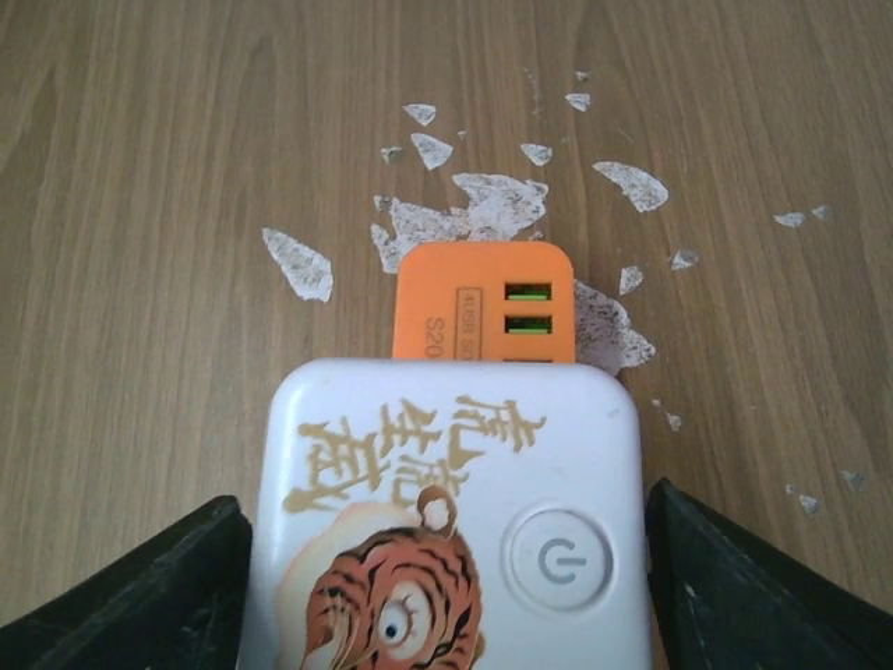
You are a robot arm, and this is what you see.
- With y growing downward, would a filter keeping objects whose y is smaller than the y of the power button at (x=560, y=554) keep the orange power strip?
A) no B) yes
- B) yes
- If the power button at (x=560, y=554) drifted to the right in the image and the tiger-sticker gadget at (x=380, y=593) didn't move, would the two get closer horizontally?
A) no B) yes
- A) no
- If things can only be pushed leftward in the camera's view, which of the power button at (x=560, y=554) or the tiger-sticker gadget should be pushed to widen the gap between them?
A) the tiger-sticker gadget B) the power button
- A) the tiger-sticker gadget
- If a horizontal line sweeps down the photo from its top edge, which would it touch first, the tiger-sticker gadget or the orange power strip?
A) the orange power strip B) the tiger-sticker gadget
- A) the orange power strip
